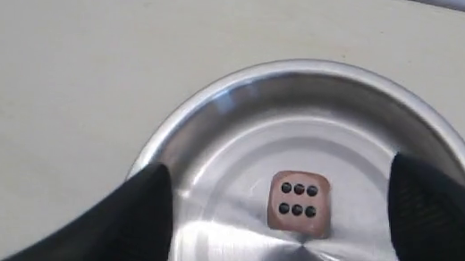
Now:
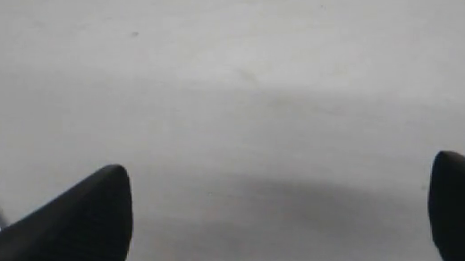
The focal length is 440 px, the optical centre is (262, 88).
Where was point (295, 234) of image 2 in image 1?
out of view
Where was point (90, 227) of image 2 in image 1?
on the gripper
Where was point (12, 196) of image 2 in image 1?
out of view
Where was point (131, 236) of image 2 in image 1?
on the gripper
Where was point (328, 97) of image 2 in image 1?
out of view
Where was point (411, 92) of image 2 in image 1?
out of view
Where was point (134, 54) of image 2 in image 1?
out of view
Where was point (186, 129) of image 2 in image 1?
out of view
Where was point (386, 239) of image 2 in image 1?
out of view
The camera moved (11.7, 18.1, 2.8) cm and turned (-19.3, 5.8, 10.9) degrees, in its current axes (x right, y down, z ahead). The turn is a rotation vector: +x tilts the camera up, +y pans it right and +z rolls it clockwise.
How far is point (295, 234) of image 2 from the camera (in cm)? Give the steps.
In image 1: out of view, so can't triangulate
Estimated depth ≈ 21.6 cm
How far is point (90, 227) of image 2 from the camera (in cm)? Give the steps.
In image 1: it moves with the camera, so can't triangulate
Estimated depth ≈ 8.6 cm
